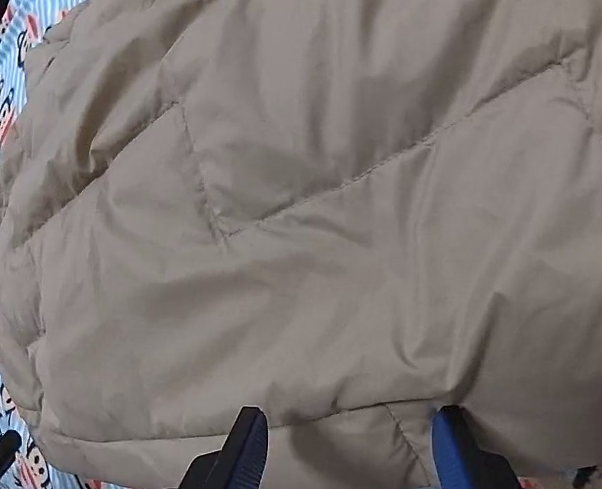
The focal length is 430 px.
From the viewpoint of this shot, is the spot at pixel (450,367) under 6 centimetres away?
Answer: No
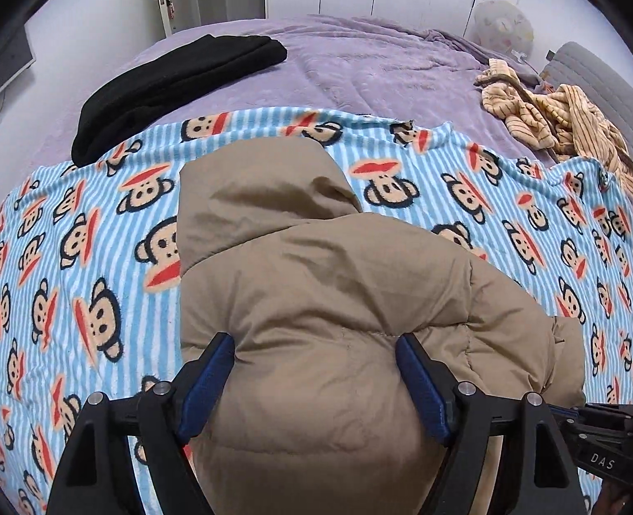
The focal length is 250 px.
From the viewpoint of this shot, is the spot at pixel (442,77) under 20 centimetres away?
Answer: No
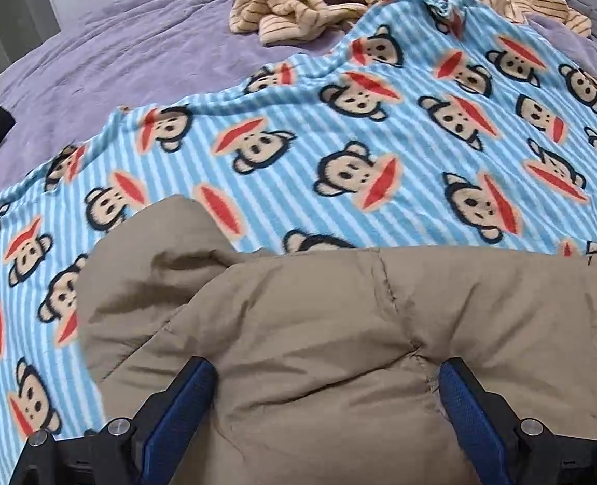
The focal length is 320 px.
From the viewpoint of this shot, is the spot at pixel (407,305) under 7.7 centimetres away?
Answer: No
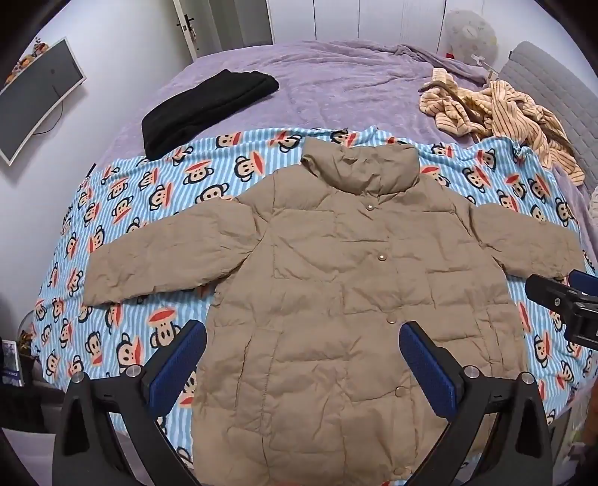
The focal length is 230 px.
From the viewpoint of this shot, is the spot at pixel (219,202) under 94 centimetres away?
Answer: Yes
